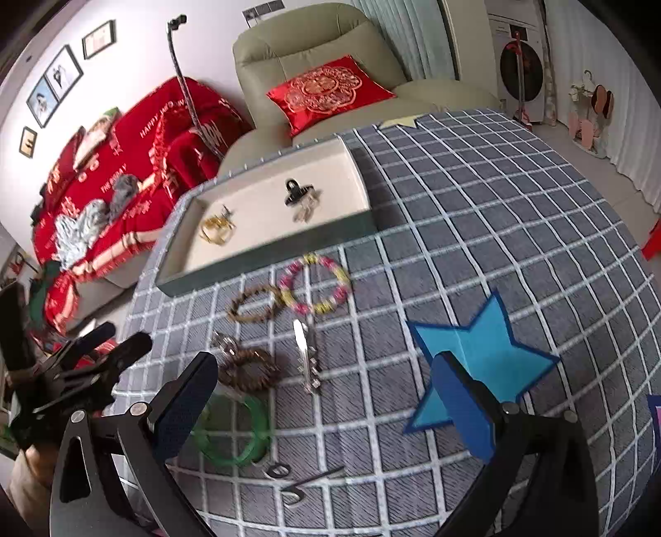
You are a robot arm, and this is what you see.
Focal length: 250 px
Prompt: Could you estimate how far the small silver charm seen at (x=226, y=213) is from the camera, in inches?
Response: 14.5 inches

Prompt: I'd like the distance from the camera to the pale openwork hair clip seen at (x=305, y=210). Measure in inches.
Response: 12.2 inches

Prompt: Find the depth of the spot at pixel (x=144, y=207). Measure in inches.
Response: 36.9 inches

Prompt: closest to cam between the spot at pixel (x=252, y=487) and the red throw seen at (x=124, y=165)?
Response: the spot at pixel (x=252, y=487)

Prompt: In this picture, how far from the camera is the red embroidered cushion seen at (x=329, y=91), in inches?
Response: 29.6 inches

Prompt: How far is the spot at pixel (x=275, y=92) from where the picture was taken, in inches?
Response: 34.1 inches

